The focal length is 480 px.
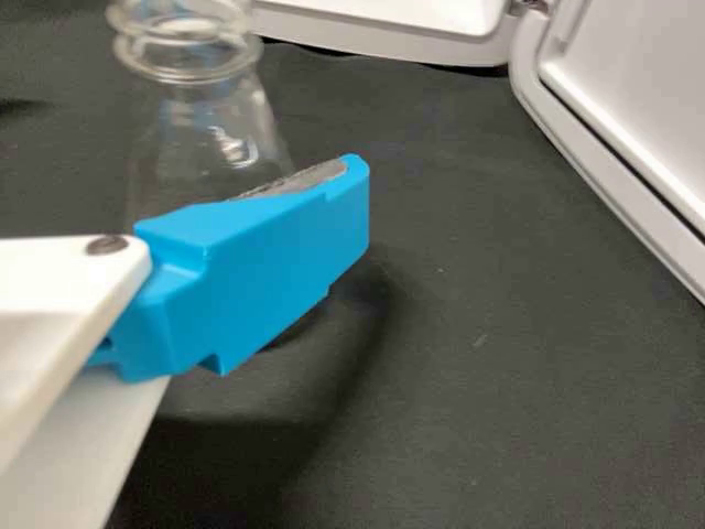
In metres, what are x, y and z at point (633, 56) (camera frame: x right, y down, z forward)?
(0.143, -0.104, 0.242)

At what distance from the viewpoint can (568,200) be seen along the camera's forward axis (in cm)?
26.7

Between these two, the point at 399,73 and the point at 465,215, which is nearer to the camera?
the point at 465,215

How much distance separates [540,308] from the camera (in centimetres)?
21.8

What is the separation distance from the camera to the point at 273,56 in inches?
13.49

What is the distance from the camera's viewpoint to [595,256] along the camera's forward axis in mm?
241

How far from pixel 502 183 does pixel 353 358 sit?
0.143m

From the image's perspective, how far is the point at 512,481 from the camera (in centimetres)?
16.9

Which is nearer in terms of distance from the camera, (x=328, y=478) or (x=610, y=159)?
(x=328, y=478)

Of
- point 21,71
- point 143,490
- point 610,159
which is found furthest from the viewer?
point 21,71

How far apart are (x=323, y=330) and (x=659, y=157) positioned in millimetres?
184

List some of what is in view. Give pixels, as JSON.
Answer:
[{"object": "flask", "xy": [198, 98]}]

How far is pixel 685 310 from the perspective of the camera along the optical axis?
0.223 meters

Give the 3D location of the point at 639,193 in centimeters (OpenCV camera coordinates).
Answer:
(14.7, -3.6, 24.5)

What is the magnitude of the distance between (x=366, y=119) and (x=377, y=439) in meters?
0.202

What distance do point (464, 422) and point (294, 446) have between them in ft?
0.209

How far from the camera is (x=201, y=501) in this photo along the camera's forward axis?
158mm

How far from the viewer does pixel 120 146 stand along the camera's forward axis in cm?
27.0
